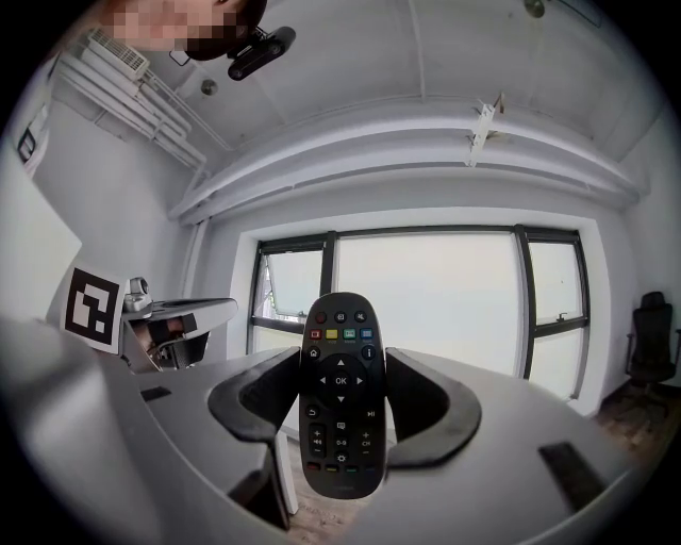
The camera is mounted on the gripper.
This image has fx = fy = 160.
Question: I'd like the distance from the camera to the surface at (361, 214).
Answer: 1.132 m

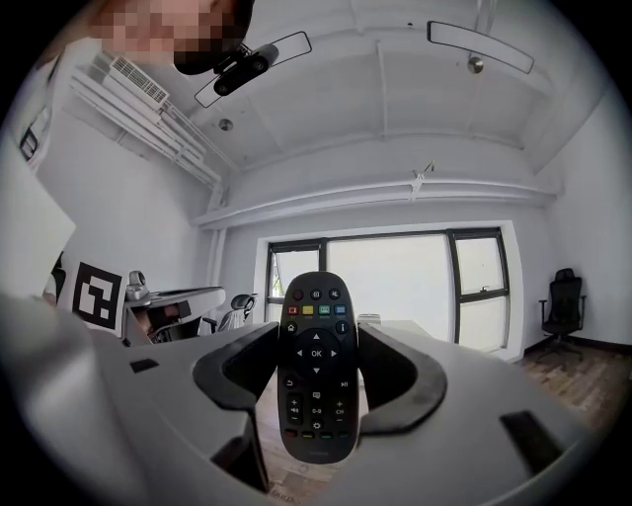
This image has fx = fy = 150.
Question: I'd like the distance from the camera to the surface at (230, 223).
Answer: 1.961 m

